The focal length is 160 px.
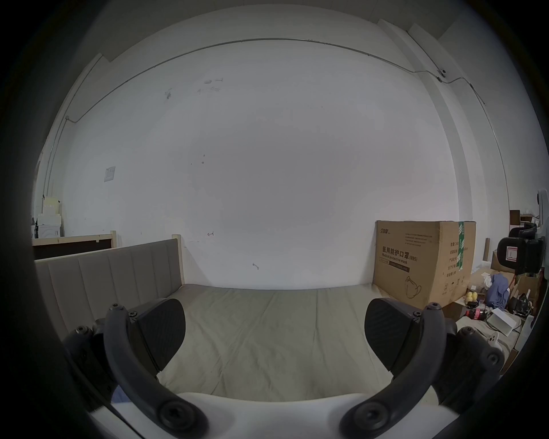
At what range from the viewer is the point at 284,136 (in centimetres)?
111.4

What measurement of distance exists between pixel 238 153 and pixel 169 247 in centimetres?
83.0

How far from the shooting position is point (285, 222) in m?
1.109

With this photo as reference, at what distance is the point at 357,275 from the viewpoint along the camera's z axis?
110.2cm

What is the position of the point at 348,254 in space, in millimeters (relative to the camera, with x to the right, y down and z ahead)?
(545, 254, 1105)

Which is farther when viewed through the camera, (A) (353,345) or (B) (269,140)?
(B) (269,140)

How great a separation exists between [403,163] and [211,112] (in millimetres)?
1736

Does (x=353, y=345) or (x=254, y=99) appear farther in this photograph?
(x=254, y=99)

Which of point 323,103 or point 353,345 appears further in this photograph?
point 323,103

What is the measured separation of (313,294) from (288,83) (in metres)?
1.733

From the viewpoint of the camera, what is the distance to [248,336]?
0.558 meters

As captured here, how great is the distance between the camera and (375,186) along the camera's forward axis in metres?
1.105

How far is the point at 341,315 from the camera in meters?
0.687

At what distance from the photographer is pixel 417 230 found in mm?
666

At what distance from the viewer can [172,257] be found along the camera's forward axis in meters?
0.978

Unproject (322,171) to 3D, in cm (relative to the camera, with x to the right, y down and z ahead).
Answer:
(34.4, -35.6, 111.1)

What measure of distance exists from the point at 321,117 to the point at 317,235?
93.7 centimetres

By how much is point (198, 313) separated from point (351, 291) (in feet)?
3.171

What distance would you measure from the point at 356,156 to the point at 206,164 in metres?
1.161

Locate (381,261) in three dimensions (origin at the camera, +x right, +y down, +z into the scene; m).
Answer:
(0.784, 0.304, 1.004)

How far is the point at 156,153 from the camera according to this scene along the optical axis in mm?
1116
